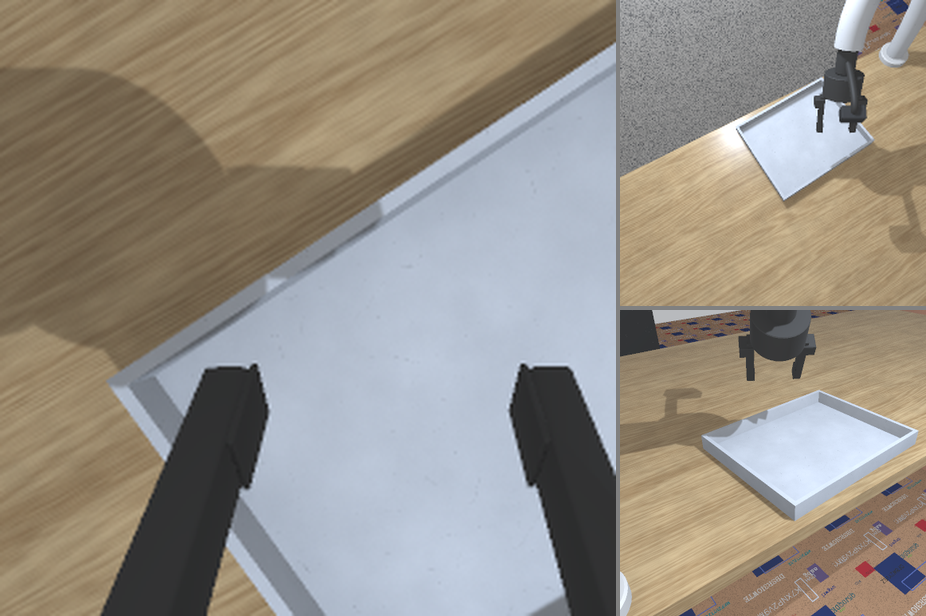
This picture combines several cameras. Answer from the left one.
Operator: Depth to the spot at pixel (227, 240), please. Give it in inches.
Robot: 10.4in
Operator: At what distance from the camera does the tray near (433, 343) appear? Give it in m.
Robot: 0.241m
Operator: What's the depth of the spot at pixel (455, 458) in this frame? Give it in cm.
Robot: 24.0cm
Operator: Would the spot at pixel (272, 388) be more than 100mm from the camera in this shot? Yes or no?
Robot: Yes
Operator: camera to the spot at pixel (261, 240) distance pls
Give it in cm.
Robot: 26.0cm
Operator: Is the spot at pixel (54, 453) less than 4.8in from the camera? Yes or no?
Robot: No
